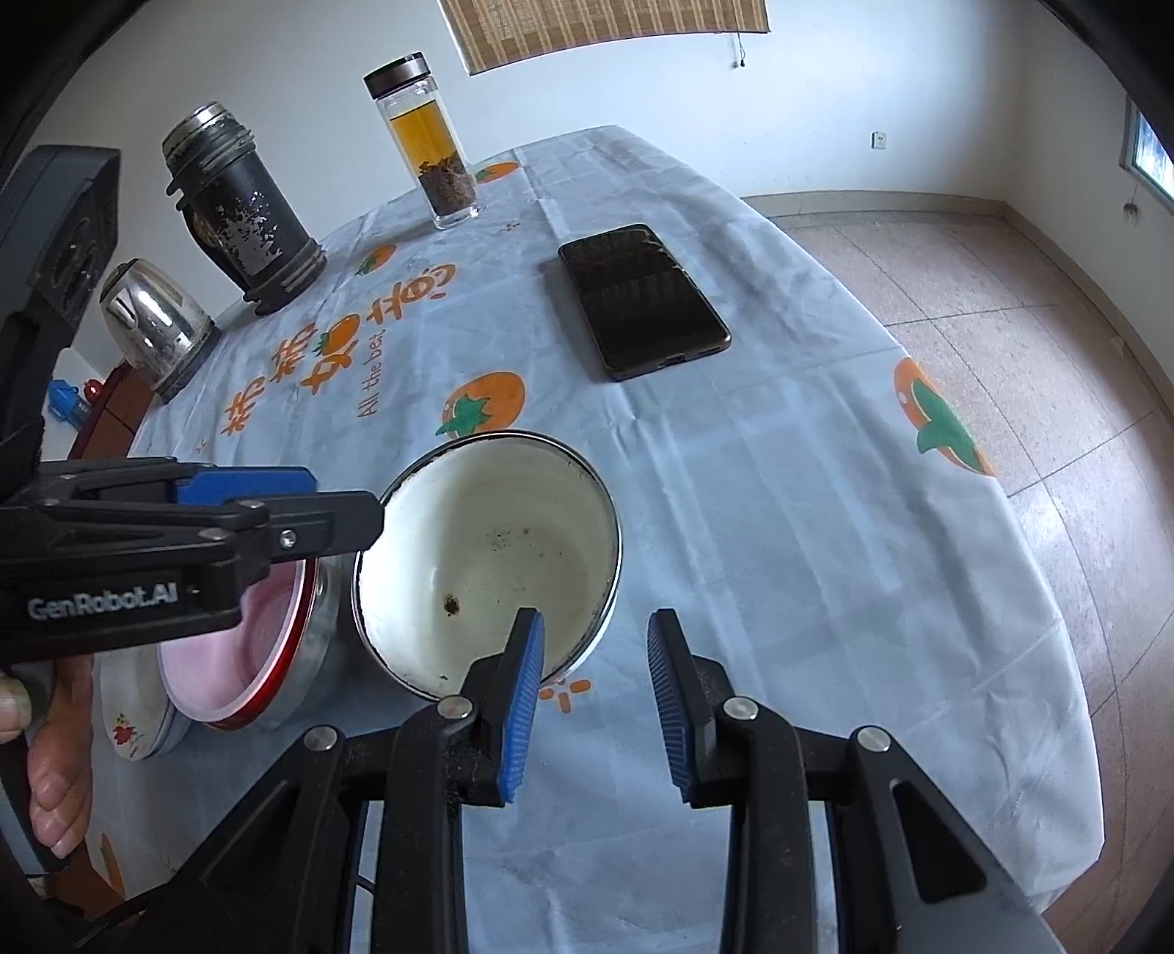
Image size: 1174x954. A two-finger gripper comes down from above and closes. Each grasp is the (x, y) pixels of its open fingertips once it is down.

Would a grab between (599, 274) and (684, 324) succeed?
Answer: No

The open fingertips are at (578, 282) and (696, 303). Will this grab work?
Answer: No

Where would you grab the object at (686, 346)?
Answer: [[570, 307], [694, 272]]

